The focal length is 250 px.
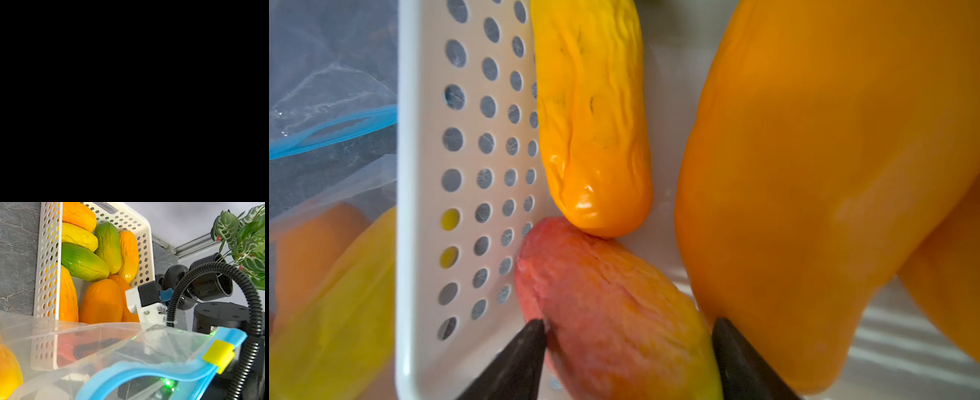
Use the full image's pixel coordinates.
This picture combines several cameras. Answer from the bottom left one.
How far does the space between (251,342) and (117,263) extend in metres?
0.318

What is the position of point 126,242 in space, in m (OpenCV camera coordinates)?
(-0.017, -0.119, 0.557)

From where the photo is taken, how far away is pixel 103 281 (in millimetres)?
458

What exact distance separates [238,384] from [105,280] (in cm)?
28.4

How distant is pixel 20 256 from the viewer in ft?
1.301

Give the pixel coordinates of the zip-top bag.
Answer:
(58, 349)

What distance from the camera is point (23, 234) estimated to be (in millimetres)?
410

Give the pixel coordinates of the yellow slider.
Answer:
(219, 355)

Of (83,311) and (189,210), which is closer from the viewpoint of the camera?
(83,311)

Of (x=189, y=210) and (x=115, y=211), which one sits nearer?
(x=115, y=211)

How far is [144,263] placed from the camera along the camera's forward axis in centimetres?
56.9

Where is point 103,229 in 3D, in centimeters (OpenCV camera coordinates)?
(-6.3, -14.0, 51.9)

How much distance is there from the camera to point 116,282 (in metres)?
0.501

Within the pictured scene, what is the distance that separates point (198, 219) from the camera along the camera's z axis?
77.9 centimetres

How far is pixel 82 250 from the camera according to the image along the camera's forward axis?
438 mm

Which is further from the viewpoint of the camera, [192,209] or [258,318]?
[192,209]

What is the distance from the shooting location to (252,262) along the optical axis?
0.503m

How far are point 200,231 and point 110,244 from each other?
0.422 meters

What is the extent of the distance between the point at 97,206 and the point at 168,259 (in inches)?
14.97
